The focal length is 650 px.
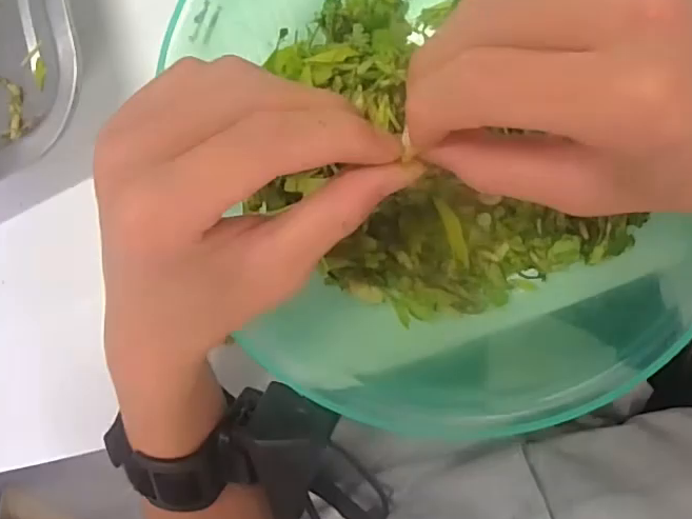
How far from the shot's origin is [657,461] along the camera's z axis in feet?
1.015

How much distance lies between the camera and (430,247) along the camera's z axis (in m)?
0.292

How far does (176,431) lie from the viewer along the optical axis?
0.829 ft

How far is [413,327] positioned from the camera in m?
0.292

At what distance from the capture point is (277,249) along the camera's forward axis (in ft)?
0.647

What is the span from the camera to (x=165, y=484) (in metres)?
0.267

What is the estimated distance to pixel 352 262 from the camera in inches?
11.40

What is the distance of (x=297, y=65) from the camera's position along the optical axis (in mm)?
269

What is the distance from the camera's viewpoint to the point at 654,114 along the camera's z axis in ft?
0.435
